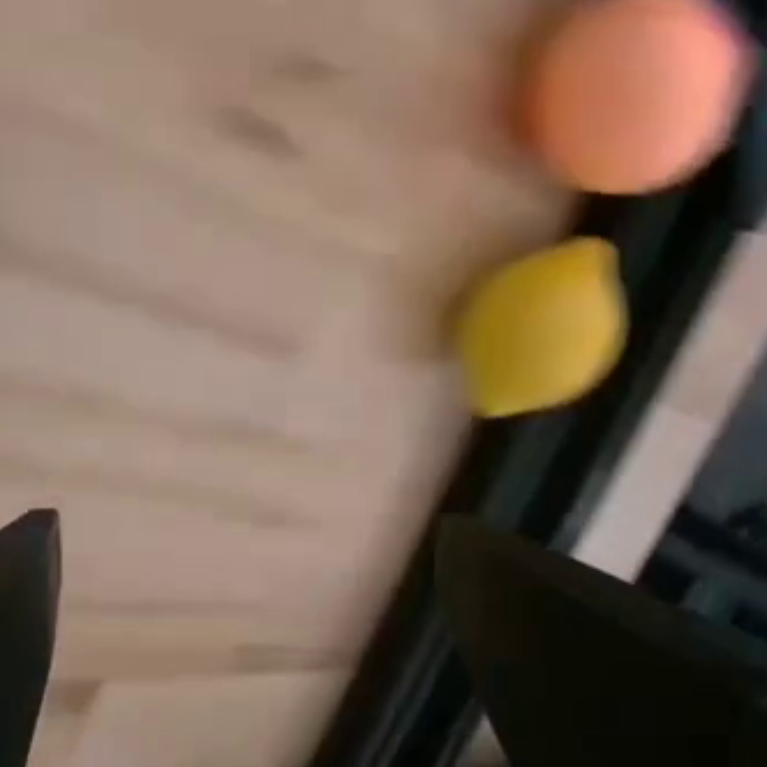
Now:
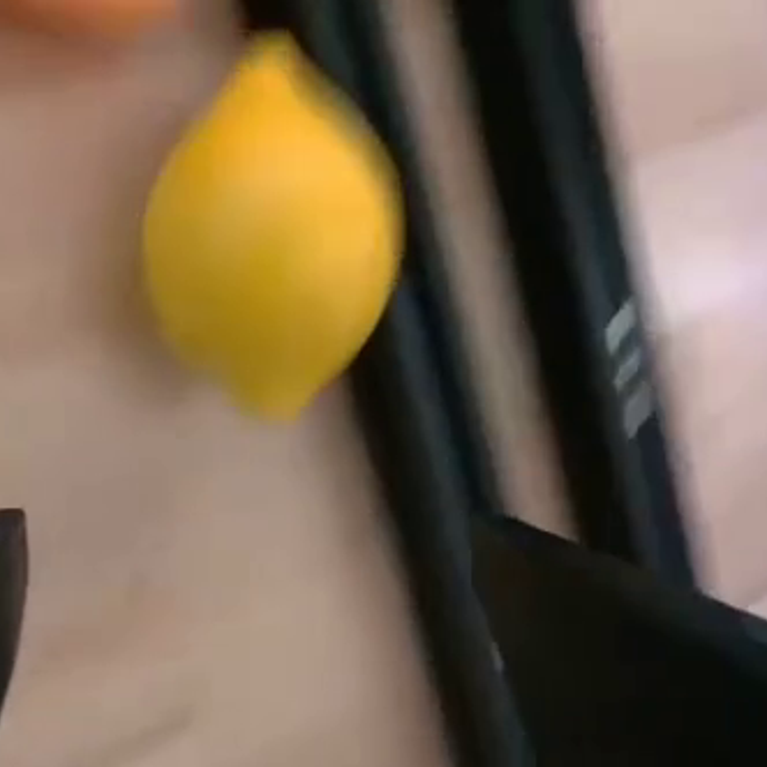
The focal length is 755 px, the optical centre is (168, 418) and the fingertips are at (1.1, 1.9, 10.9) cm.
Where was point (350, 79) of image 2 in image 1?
[624, 284]
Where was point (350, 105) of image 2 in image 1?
[624, 296]
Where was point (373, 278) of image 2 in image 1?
[579, 381]
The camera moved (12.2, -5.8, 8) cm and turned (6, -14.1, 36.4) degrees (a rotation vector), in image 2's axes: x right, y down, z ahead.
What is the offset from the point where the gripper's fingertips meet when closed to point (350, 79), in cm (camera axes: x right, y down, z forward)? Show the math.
In image 1: (624, 284)
Lens distortion: small
Without the rotation = (624, 284) rotated by (-6, 14.1, -36.4) degrees = (707, 4)
Shift in x = 707 - 350 = 357 px
Pixels from centre = 707 - 168 = 539 px
Depth = (focal length · move right - pixels from centre · move ahead) / shift = (755 · 12.2 - 539 · 8) / 357 = (9211 - 4312) / 357 = 4899 / 357 = 13.7 cm
Right of the camera = (x - centre x) · depth / focal length = (350 - 168) · 13.7 / 755 = 3.3 cm
Down from the camera = (y - centre y) · depth / focal length = (79 - 418) · 13.7 / 755 = -6.2 cm
From the fingertips = (right, down, depth) - fingertips = (3.3, -6.2, 13.7) - (1.1, 1.9, 10.9) = (2.2, -8.1, 2.8) cm
Between the fingers? no
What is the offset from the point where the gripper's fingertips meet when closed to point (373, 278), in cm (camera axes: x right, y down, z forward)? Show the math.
In image 1: (579, 381)
Lens distortion: small
Without the rotation = (579, 381) rotated by (-6, 14.1, -36.4) degrees = (737, 119)
Shift in x = 737 - 373 = 364 px
Pixels from centre = 737 - 168 = 569 px
Depth = (focal length · move right - pixels from centre · move ahead) / shift = (755 · 12.2 - 569 · 8) / 364 = (9211 - 4552) / 364 = 4659 / 364 = 12.8 cm
Right of the camera = (x - centre x) · depth / focal length = (373 - 168) · 12.8 / 755 = 3.5 cm
Down from the camera = (y - centre y) · depth / focal length = (278 - 418) · 12.8 / 755 = -2.4 cm
From the fingertips = (right, down, depth) - fingertips = (3.5, -2.4, 12.8) - (1.1, 1.9, 10.9) = (2.4, -4.3, 1.9) cm
Between the fingers? no
